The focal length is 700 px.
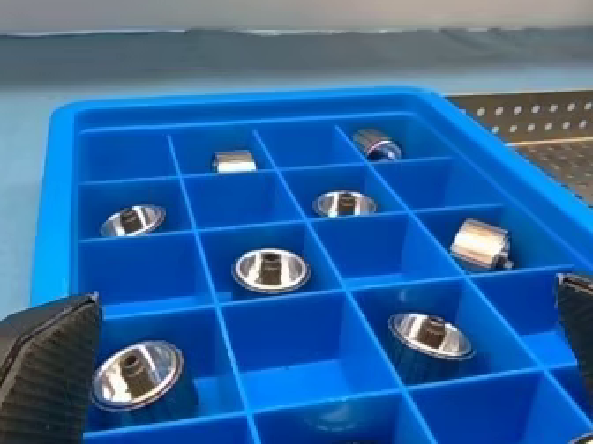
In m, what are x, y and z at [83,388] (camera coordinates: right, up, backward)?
(-0.029, -0.023, -0.095)

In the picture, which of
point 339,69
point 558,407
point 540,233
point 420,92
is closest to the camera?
point 558,407

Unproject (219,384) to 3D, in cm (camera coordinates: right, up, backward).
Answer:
(-2.8, -6.0, -25.5)

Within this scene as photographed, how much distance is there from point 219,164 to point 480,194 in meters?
0.137

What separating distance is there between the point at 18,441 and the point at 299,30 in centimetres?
70.1

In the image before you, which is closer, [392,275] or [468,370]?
[468,370]

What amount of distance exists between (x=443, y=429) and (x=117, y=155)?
0.764 ft

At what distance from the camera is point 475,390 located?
23.6 cm

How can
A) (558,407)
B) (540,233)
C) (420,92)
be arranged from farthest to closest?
(420,92)
(540,233)
(558,407)

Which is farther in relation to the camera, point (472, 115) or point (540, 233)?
point (472, 115)

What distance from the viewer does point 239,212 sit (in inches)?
14.22

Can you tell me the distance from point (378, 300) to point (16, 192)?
0.234 m

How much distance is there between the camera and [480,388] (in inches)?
9.28

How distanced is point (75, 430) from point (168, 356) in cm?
15.0

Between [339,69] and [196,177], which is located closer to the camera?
[196,177]

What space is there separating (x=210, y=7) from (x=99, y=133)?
37.3cm

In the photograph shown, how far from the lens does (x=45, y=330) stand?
83 mm

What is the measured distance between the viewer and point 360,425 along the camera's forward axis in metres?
0.228

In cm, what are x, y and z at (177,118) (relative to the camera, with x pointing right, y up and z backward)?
(-6.8, 5.9, -39.2)

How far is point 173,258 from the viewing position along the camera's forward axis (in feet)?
1.011

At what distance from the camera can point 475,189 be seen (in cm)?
37.0

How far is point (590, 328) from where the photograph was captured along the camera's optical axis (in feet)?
0.319

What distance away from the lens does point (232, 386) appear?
233 millimetres
